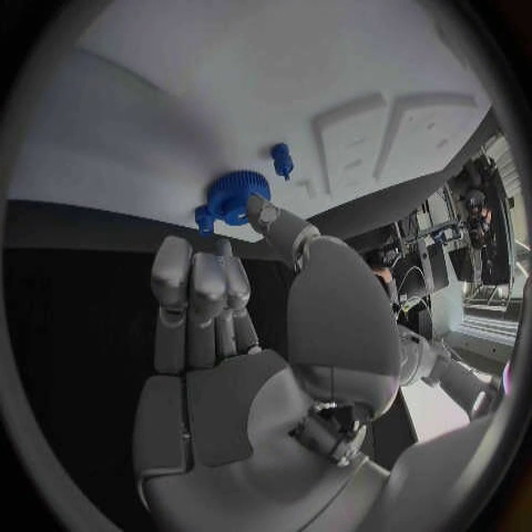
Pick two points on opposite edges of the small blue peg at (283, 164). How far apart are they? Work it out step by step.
True size ≈ 2.3 cm
Edges: (277, 144), (289, 180)
Size in the image = √((289 − 277)² + (180 − 144)²) = 38 px
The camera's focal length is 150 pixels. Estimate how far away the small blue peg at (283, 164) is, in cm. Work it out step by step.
Distance = focal length × true size ÷ size in the image = 150 × 2.3 ÷ 38 = 9.1 cm
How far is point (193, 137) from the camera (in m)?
0.070
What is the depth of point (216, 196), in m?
0.114
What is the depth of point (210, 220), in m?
0.140
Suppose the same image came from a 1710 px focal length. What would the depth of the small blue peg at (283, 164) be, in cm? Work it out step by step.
Distance = focal length × true size ÷ size in the image = 1710 × 2.3 ÷ 38 = 103.5 cm
